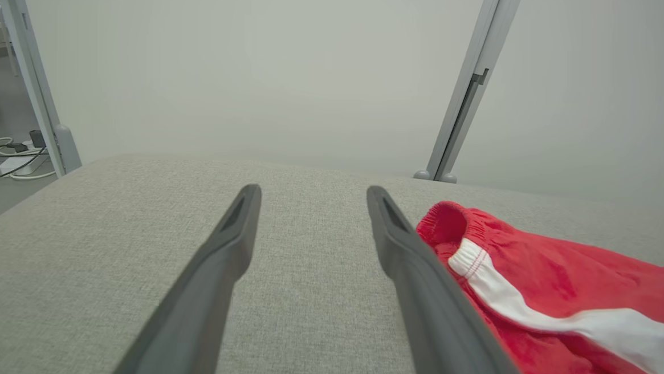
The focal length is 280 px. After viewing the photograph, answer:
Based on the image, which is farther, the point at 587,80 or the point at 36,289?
the point at 587,80

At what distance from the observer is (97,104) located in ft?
2.181

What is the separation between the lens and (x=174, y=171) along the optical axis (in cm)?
36.7

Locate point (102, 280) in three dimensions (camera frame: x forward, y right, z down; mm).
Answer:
(211, -180, 74)

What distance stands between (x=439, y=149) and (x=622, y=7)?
0.446 metres

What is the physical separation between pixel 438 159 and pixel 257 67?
49.3 centimetres

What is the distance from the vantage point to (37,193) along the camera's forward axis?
30.8cm

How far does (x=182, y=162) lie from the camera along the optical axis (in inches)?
15.55

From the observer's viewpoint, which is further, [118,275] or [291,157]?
[291,157]

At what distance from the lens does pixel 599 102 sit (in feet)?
2.037

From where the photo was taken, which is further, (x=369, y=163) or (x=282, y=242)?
(x=369, y=163)

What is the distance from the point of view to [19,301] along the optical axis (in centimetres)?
18.7

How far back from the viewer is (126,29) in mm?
572

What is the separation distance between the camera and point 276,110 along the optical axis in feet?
2.164

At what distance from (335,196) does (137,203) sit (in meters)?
0.225

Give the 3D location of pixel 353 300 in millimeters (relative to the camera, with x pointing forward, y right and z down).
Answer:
(222, 17, 89)

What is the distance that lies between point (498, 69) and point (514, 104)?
0.094 m
